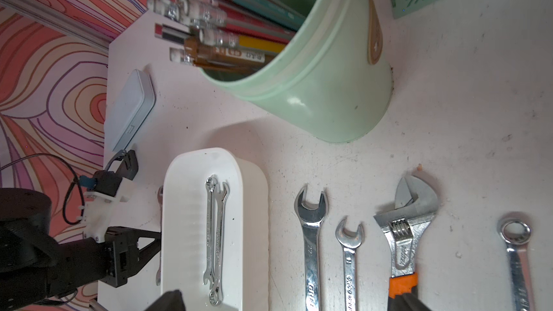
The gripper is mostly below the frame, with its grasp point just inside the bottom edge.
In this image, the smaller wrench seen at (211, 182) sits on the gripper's left.
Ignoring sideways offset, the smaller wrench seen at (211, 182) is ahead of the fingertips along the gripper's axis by 265 millimeters.
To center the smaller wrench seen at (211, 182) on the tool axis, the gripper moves 141 millimeters left and 77 millimeters down.
